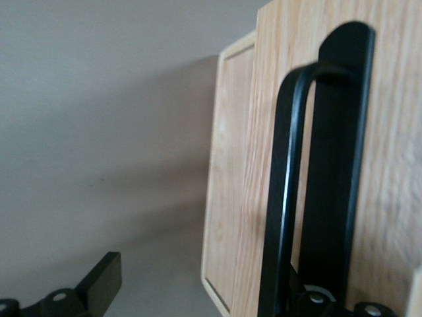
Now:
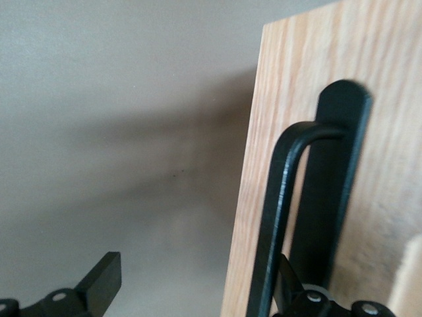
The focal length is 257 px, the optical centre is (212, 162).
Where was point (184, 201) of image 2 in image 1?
[102, 218]
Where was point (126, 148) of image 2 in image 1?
[20, 152]
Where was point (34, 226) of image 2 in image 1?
out of view
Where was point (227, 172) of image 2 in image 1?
[158, 183]
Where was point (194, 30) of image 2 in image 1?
[103, 20]
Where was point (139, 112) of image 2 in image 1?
[36, 109]
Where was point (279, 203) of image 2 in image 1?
moved
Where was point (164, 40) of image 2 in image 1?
[65, 30]
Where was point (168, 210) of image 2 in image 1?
[81, 229]
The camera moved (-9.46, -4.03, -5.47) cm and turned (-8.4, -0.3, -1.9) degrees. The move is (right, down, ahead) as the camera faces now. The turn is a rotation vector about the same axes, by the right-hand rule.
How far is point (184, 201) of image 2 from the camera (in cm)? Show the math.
Same point in image 1: (102, 218)
Lens distortion: small
Corrected for the turn = (102, 218) rotated by (8.4, 0.3, 1.9) degrees = (105, 176)
Parallax in x = 105 − 184 = -79 px
Pixels from centre = 105 − 212 = -107 px
Depth = (focal length × move right − pixels from centre × move ahead) ÷ parallax = (257 × (-9.46) − (-107) × (-5.47)) ÷ (-79) = (-2431.22 − 585.29) ÷ (-79) = -3016.51 ÷ (-79) = 38.2 cm
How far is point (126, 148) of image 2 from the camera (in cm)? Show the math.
Same point in image 1: (20, 152)
Lens distortion: small
Corrected for the turn = (20, 152) rotated by (8.4, 0.3, 1.9) degrees = (20, 107)
Parallax in x = 20 − 126 = -106 px
Pixels from centre = 20 − 212 = -192 px
Depth = (focal length × move right − pixels from centre × move ahead) ÷ parallax = (257 × (-9.46) − (-192) × (-5.47)) ÷ (-106) = (-2431.22 − 1050.24) ÷ (-106) = -3481.46 ÷ (-106) = 32.8 cm
